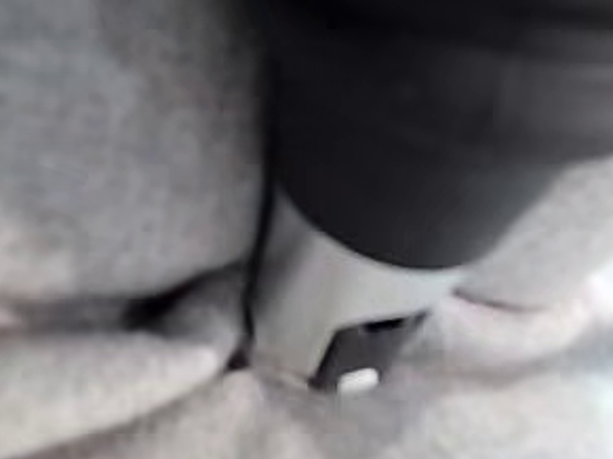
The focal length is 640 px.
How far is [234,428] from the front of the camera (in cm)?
9.4

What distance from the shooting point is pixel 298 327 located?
0.092 metres

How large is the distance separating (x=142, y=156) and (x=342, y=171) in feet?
0.077

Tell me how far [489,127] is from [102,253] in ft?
0.154

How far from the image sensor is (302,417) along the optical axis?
0.098 metres

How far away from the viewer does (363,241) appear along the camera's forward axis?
7.8cm

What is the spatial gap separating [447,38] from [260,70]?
0.025 m

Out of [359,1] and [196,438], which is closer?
[359,1]

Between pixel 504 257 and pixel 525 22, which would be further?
pixel 504 257

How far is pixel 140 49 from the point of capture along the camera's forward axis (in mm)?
68

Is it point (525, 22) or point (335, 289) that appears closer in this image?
point (525, 22)

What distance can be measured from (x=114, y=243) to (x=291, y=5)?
3.6cm

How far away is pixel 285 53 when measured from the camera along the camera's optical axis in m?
0.065

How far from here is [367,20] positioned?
5.9 centimetres

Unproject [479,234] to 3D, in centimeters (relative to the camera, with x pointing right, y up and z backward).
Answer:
(2.0, 0.0, -7.7)

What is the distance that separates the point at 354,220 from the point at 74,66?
0.119 ft

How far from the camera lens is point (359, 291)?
85mm

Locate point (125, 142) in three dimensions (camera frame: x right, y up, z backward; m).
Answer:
(-0.021, 0.010, -0.072)

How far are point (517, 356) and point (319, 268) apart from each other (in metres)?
0.044

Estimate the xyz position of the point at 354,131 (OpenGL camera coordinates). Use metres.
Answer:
(0.005, 0.010, -0.067)

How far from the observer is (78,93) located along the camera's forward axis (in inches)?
2.63
